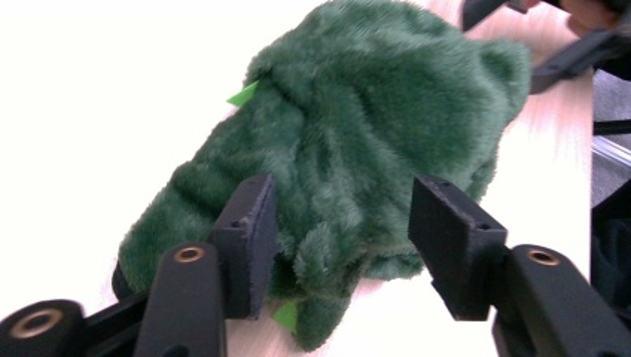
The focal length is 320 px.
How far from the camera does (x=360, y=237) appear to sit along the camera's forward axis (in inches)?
4.67

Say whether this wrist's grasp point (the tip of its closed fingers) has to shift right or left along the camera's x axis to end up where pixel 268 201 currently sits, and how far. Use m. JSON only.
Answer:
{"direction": "left", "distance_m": 0.023}

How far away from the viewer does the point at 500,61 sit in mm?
122

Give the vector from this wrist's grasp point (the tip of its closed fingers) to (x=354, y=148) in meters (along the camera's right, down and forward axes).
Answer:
(0.005, -0.019, 0.008)

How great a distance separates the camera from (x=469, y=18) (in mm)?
207

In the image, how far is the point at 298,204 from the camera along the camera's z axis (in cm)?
12.0

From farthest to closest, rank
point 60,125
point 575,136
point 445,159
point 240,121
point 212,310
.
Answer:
point 575,136
point 60,125
point 240,121
point 445,159
point 212,310

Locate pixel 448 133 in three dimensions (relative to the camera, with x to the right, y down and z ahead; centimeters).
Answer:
(4.8, -1.6, 11.6)

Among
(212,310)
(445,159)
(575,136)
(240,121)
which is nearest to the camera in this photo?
(212,310)

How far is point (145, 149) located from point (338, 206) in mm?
125

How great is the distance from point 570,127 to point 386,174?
0.230 m

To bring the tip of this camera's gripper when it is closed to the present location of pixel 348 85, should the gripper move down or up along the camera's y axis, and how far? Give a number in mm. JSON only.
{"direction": "up", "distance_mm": 44}

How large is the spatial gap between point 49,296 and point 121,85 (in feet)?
0.406

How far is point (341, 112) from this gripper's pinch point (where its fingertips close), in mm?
35

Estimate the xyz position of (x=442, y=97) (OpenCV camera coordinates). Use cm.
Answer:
(4.6, -2.9, 11.6)

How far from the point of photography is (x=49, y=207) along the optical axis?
0.520ft

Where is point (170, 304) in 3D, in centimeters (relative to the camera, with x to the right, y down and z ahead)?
(-2.4, 2.1, 5.3)

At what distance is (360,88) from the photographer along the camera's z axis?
125 millimetres

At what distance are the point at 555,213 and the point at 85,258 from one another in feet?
0.908

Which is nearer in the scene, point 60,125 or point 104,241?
point 104,241

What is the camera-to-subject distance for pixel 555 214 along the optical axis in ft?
0.700

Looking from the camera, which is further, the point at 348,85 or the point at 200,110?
the point at 200,110

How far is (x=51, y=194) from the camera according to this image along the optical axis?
0.162 metres

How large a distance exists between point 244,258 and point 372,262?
8.9cm

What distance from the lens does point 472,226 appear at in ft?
0.228

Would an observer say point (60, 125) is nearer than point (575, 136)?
Yes

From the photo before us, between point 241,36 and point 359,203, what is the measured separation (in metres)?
0.177
